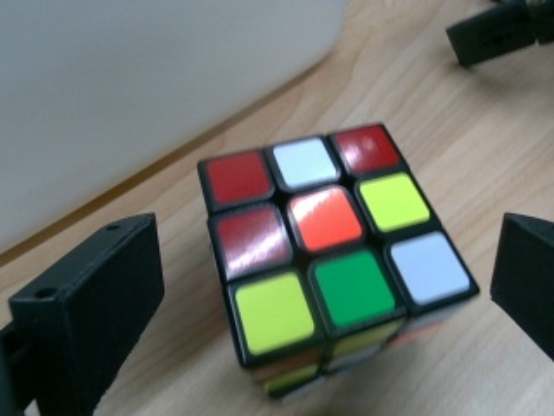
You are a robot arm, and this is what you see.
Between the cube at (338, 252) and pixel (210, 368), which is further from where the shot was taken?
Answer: pixel (210, 368)
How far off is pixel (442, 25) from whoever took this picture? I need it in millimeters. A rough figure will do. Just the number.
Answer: 234
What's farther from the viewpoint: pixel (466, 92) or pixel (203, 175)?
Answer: pixel (466, 92)
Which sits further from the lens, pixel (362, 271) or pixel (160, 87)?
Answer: pixel (160, 87)
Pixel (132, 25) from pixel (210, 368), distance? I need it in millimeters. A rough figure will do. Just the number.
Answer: 114
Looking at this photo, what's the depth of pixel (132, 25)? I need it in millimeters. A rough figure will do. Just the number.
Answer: 119
